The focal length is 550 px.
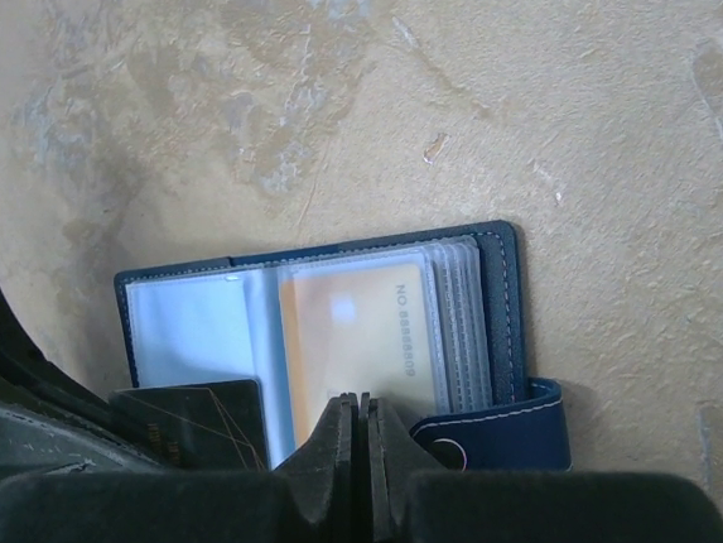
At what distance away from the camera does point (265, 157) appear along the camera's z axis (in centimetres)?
19.6

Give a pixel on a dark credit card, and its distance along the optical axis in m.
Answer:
(191, 418), 0.191 m

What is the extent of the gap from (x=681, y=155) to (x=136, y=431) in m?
0.186

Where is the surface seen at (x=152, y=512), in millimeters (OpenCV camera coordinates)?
(-13, 15, 33)

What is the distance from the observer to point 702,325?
4.78 inches

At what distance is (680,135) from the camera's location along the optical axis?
0.123 metres

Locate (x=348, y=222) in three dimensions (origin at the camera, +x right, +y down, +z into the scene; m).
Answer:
(-0.004, -0.015, 0.176)

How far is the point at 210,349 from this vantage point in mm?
194

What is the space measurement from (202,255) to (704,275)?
169 millimetres

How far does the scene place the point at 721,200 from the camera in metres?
0.119

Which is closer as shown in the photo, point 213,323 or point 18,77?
point 213,323

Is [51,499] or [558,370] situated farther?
[558,370]

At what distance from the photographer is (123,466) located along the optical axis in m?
0.178

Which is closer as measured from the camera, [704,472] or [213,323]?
[704,472]

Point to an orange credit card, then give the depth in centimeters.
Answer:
(355, 336), 15.8 centimeters

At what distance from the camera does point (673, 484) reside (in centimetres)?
3.3

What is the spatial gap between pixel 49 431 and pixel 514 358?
14.8cm

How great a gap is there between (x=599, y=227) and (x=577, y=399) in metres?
0.044

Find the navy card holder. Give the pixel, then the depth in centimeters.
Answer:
(504,302), 14.2 centimeters

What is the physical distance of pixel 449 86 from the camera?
0.508ft
